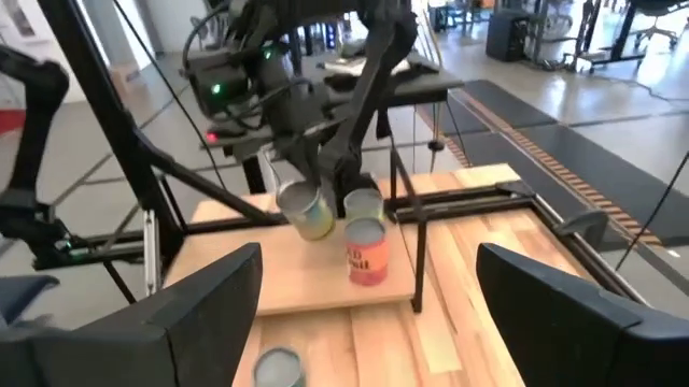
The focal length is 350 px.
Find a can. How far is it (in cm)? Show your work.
Location: (364, 230)
Edge pixels: (364, 219), (370, 285)
Span in the image = √((370 − 364)² + (285 − 219)²) = 66 px
Physical span ≈ 9.9 cm
Depth = focal length × physical span ÷ span in the image = 350 × 9.9 ÷ 66 = 52.5 cm
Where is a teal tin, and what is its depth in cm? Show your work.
Location: (278, 370)
Edge pixels: (254, 367), (301, 367)
Span in the image = 301 − 254 = 47 px
Physical span ≈ 6.3 cm
Depth = focal length × physical span ÷ span in the image = 350 × 6.3 ÷ 47 = 46.9 cm
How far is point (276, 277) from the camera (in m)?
0.56
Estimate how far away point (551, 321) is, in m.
0.07
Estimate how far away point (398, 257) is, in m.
0.57
